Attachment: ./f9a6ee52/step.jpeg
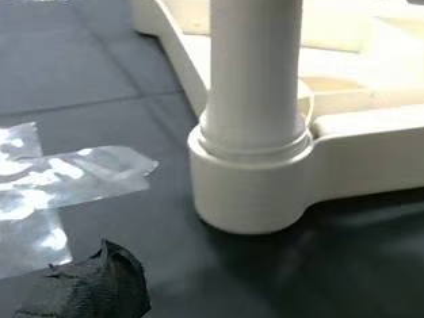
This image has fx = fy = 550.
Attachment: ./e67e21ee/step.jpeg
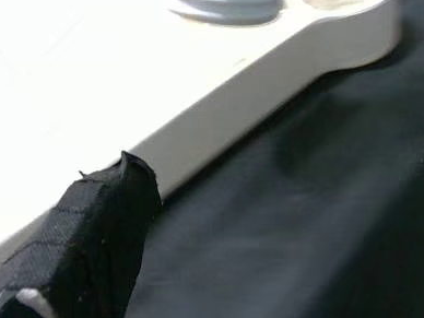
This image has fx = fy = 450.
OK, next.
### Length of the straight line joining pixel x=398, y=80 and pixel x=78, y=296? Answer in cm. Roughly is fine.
20

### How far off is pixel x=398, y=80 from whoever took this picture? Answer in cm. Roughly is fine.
22

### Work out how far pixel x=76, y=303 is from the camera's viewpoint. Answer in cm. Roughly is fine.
7

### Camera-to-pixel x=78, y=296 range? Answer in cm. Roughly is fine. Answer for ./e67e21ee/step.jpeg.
7

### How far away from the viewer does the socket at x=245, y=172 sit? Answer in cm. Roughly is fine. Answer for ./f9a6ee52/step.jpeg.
23

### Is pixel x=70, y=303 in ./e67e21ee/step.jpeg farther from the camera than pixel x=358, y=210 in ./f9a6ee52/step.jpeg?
nope

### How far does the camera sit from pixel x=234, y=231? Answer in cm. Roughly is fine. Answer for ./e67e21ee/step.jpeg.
19

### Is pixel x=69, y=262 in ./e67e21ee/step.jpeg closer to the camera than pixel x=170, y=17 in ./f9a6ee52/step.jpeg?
yep

